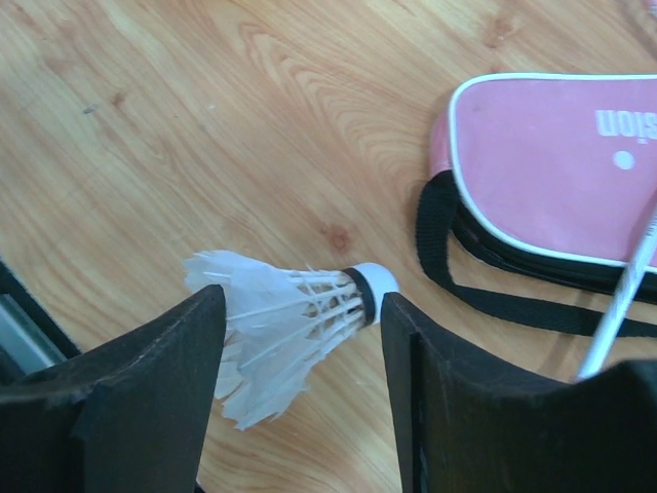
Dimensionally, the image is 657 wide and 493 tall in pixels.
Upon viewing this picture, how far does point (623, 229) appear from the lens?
8.48 inches

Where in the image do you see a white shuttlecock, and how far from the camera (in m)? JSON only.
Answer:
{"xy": [283, 308], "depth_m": 0.155}

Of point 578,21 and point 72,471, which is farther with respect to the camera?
point 578,21

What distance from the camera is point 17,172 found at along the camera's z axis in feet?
0.653

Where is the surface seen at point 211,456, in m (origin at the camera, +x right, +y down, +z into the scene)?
(-0.047, 0.084, 0.175)

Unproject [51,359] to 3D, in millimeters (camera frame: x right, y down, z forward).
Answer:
(-113, 46, 177)

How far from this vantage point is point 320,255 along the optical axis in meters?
0.207

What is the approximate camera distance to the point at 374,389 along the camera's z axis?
0.192 meters

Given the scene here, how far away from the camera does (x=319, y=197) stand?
21.6 cm

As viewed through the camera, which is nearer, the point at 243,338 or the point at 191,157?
the point at 243,338

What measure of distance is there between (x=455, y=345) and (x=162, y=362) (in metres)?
0.061

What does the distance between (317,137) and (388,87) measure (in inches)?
2.04

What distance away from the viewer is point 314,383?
7.44 inches

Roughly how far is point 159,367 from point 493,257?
0.165 m

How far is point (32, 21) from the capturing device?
0.224 meters

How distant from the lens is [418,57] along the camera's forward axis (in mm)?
251

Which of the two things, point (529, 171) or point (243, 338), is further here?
point (529, 171)

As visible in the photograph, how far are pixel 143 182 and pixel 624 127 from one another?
0.247 metres
